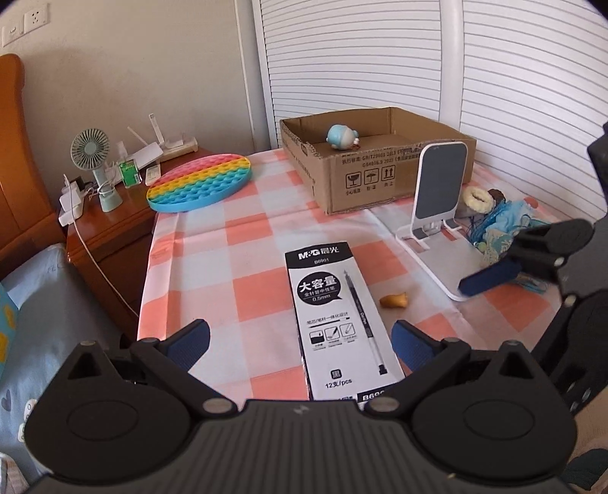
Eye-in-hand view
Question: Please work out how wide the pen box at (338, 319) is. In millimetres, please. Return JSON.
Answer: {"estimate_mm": 62}

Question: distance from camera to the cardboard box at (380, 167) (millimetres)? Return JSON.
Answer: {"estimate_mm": 319}

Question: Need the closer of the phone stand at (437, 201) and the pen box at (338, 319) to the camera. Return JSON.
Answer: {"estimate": "pen box"}

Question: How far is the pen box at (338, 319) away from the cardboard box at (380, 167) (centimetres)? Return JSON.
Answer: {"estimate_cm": 20.3}

